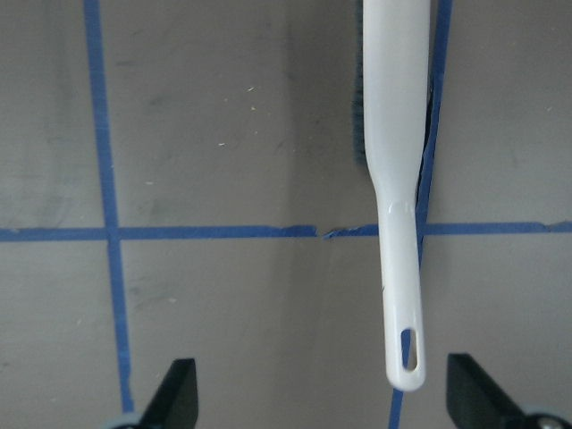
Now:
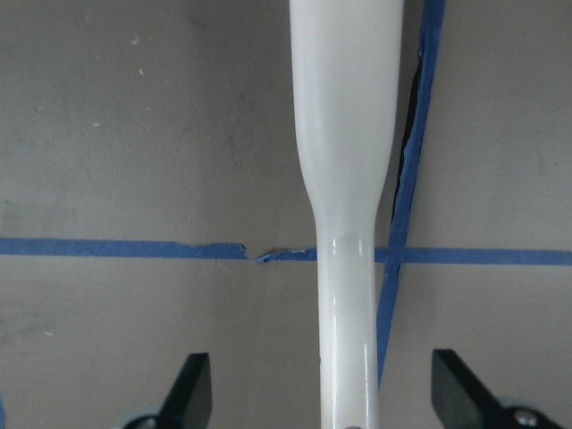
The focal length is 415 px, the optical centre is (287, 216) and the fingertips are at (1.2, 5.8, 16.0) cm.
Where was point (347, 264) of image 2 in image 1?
[400, 222]
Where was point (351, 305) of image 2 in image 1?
[404, 251]
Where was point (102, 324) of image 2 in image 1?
[212, 291]
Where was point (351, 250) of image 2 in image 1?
[402, 212]
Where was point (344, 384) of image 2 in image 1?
[400, 303]
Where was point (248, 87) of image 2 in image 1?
[322, 116]
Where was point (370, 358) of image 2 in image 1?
[416, 288]
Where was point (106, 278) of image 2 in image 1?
[218, 254]
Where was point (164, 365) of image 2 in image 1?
[254, 321]
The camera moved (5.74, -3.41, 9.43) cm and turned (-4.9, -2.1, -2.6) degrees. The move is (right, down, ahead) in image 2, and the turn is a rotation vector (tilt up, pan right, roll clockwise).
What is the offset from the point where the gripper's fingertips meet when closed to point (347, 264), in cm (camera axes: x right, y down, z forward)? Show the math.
Match in image 1: (400, 222)
Lens distortion: small
Corrected for the turn = (400, 222) rotated by (4.9, 2.1, 2.6) degrees = (417, 192)
Parallax in y = 192 - 264 = -72 px
Pixels from centre = 192 - 216 = -24 px
Depth = (focal length × move down - pixels from centre × move ahead) / parallax = (415 × (-3.41) - (-24) × 9.43) / (-72) = (-1415.15 - (-226.32)) / (-72) = -1188.83 / (-72) = 16.5 cm
Right of the camera = (x - centre x) × depth / focal length = (347 - 287) × 16.5 / 415 = 2.4 cm
Down from the camera = (y - centre y) × depth / focal length = (264 - 216) × 16.5 / 415 = 1.9 cm
From the fingertips = (right, down, depth) - fingertips = (2.4, 1.9, 16.5) - (1.2, 5.8, 16.0) = (1.2, -3.9, 0.5) cm
Would the fingertips close on that exact spot? no
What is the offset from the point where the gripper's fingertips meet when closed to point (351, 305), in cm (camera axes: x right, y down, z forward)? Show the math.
Match in image 1: (404, 251)
Lens distortion: small
Corrected for the turn = (404, 251) rotated by (4.9, 2.1, 2.6) degrees = (419, 221)
Parallax in y = 221 - 305 = -84 px
Pixels from centre = 221 - 216 = 5 px
Depth = (focal length × move down - pixels from centre × move ahead) / parallax = (415 × (-3.41) - 5 × 9.43) / (-84) = (-1415.15 - 47.15) / (-84) = -1462.3 / (-84) = 17.4 cm
Right of the camera = (x - centre x) × depth / focal length = (351 - 287) × 17.4 / 415 = 2.7 cm
Down from the camera = (y - centre y) × depth / focal length = (305 - 216) × 17.4 / 415 = 3.7 cm
From the fingertips = (right, down, depth) - fingertips = (2.7, 3.7, 17.4) - (1.2, 5.8, 16.0) = (1.5, -2.1, 1.4) cm
Would the fingertips close on that exact spot? no
